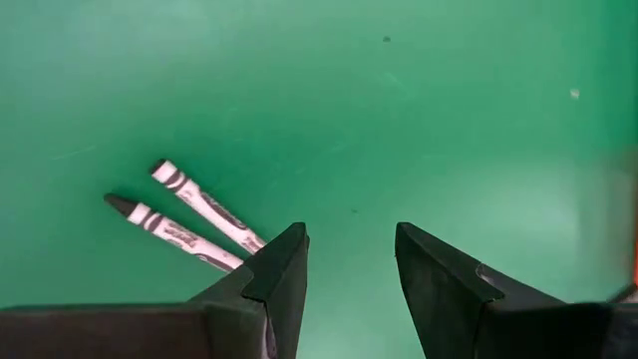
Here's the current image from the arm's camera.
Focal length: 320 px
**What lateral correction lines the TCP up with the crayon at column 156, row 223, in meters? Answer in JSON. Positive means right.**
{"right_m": -0.081}

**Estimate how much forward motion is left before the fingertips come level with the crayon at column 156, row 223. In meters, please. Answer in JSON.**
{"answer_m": 0.026}

